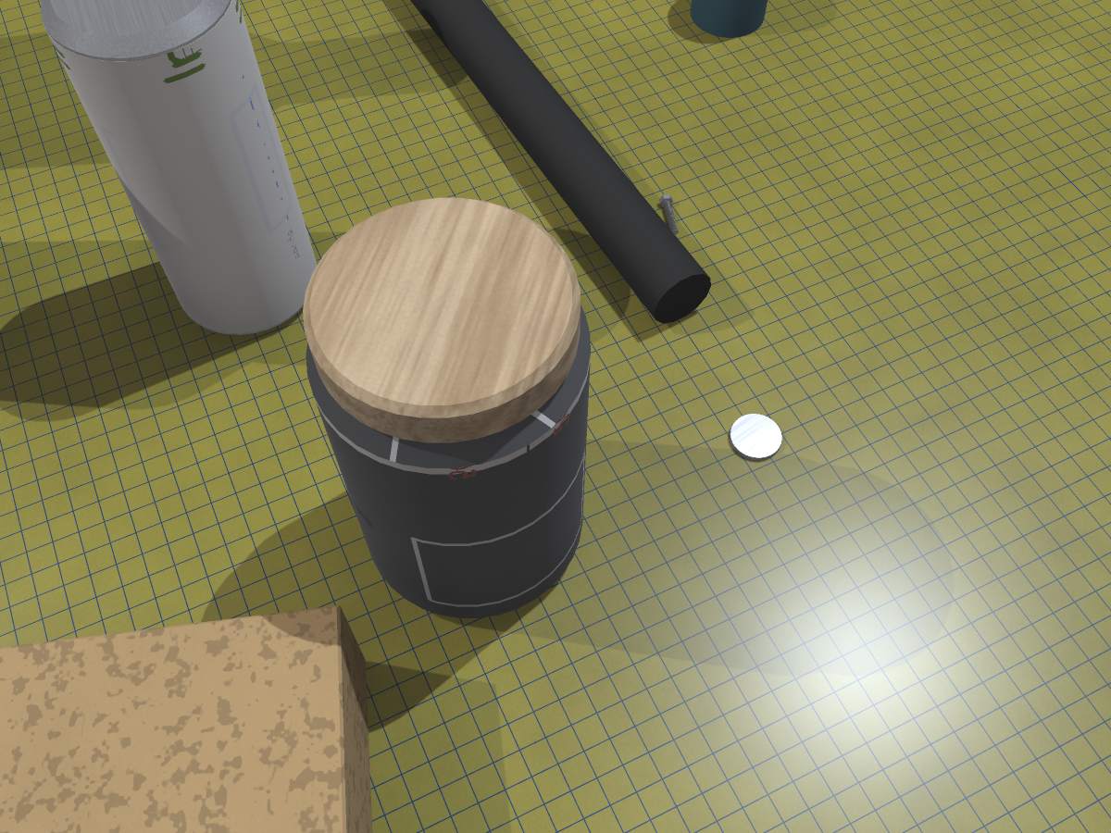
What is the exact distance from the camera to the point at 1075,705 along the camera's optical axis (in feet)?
1.063

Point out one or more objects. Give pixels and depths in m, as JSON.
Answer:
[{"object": "coin", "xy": [755, 437], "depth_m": 0.372}, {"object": "jar", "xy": [455, 399], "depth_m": 0.236}]

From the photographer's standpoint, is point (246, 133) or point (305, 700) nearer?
point (305, 700)

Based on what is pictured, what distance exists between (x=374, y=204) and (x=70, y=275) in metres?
0.120

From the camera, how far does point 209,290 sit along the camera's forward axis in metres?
0.370

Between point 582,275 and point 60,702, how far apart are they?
9.20 inches

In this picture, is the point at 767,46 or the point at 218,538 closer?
the point at 218,538

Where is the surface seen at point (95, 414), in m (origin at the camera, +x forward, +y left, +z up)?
(0.379, 0.164, 0.001)

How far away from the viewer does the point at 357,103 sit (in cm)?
46.3

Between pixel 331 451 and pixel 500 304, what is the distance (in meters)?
0.143

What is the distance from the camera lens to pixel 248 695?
0.912 feet

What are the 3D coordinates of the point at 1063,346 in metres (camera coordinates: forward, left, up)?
(0.394, -0.189, 0.026)

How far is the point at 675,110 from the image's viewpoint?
460mm

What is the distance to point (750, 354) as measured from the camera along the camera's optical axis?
393 millimetres

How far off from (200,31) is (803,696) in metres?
0.260

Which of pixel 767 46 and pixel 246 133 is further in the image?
pixel 767 46

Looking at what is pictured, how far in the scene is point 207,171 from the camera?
0.325 m

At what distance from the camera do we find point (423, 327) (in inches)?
9.71
